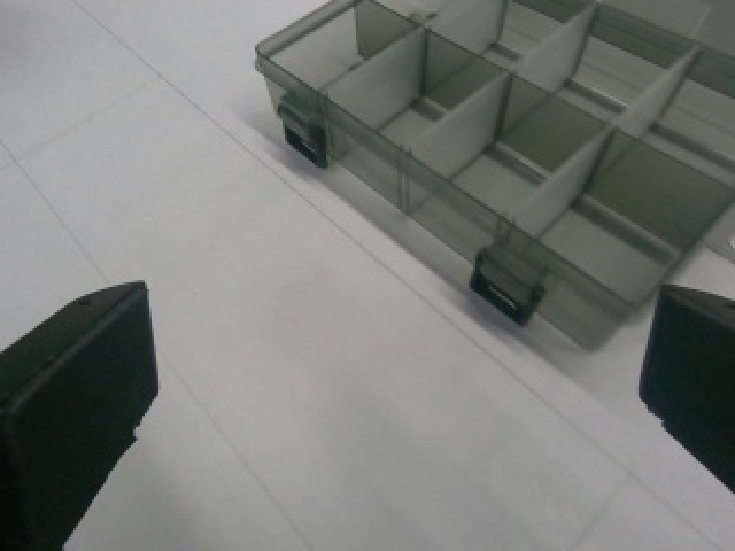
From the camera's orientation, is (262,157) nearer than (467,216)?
No

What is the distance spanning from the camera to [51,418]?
0.201 ft

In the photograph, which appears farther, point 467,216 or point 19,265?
point 19,265

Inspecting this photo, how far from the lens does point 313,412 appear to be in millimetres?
185

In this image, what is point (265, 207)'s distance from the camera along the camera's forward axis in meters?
0.234

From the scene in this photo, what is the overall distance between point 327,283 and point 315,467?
0.243 ft

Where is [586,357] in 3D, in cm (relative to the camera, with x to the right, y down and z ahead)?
(8.2, 3.1, 19.0)

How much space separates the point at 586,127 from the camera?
0.202 m

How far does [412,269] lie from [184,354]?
0.100 metres

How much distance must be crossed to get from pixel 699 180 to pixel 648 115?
2.16 inches

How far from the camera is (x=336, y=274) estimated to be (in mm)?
214

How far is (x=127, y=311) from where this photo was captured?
0.080m

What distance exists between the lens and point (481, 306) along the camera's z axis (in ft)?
0.666

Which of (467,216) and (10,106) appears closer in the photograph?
(467,216)

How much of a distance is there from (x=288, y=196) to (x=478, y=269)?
0.326 ft

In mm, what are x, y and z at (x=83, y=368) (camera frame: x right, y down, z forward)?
(-40, 13, 68)

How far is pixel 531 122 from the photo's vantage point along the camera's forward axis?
0.221 metres

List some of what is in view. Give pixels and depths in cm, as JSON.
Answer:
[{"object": "box", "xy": [552, 148], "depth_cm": 22.3}]
